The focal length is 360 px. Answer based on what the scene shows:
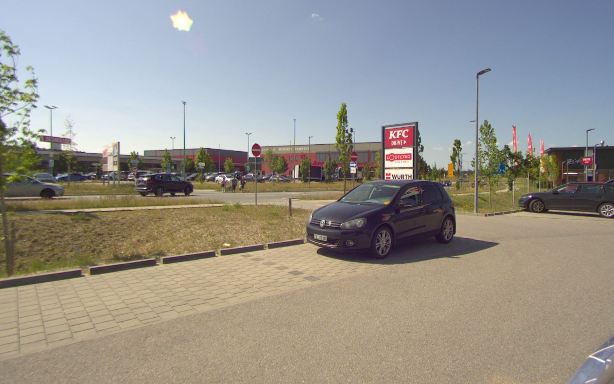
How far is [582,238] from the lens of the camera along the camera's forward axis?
30.9 ft

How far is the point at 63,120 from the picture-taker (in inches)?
1303

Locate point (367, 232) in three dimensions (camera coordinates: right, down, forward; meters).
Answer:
(1.11, 0.72, 6.64)

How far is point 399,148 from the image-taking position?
20.6 m

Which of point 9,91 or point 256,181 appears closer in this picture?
point 9,91

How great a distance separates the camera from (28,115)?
8582 millimetres

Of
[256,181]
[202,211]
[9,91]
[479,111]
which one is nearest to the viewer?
[9,91]

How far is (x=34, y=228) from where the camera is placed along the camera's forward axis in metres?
11.2

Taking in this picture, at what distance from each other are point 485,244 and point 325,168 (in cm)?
6054

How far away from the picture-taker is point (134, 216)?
12994 mm

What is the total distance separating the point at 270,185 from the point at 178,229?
36819 millimetres

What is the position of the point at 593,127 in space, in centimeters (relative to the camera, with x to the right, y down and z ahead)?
(2393, -518, 2951)

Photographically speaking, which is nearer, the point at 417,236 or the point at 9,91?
the point at 417,236

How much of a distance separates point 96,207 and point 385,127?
15755mm

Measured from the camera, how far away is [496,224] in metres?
11.8

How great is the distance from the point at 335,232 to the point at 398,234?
4.58 feet

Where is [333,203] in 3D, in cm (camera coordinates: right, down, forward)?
(58, 24, 799)

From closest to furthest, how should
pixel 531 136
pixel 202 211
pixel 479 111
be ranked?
pixel 202 211
pixel 479 111
pixel 531 136

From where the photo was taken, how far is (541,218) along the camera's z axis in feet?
45.5

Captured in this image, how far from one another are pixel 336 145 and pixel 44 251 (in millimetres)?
20431

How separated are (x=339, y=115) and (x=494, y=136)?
10.9 m

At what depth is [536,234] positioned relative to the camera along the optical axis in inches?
392

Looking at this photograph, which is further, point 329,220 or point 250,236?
point 250,236
